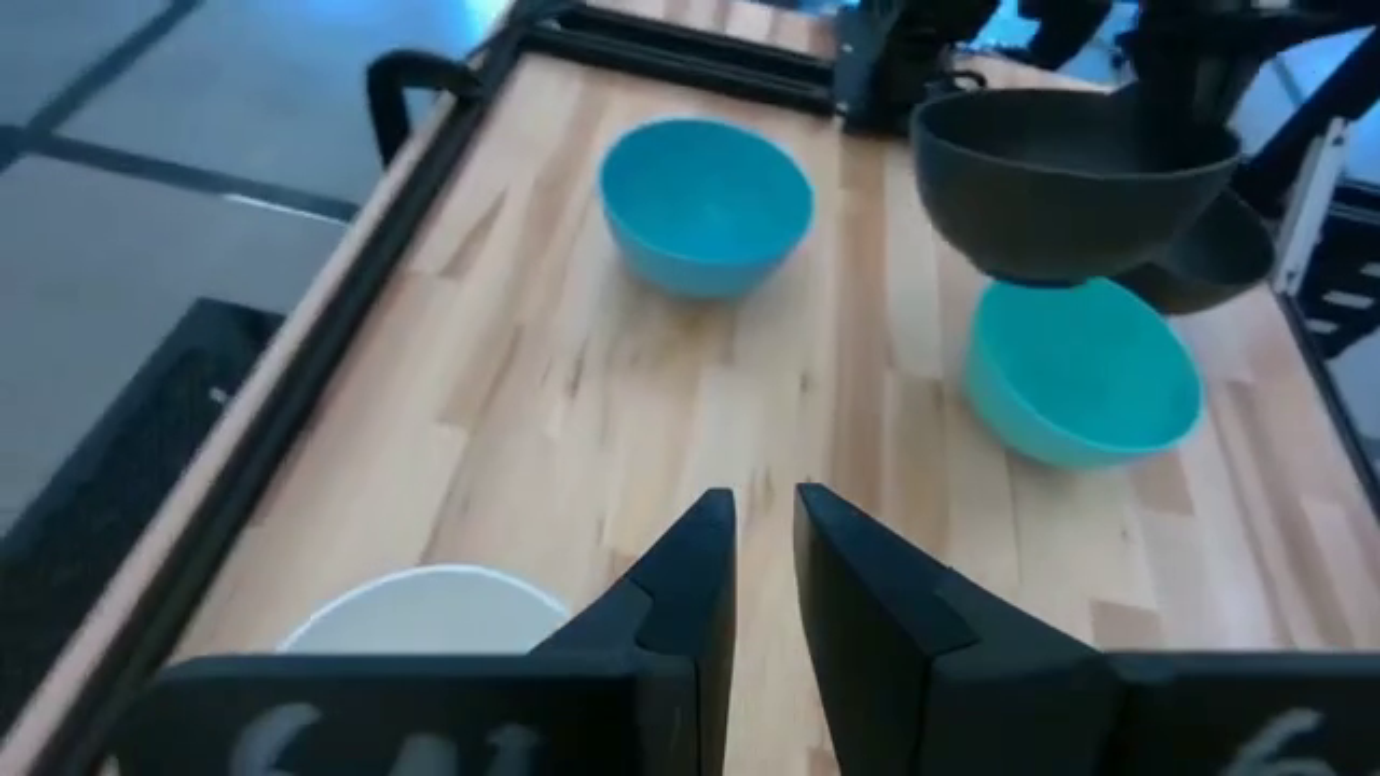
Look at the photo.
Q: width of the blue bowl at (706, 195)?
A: Approx. 5.7 inches.
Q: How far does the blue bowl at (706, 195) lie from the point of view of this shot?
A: Approx. 21.4 inches.
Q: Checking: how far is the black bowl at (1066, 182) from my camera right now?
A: Approx. 11.5 inches.
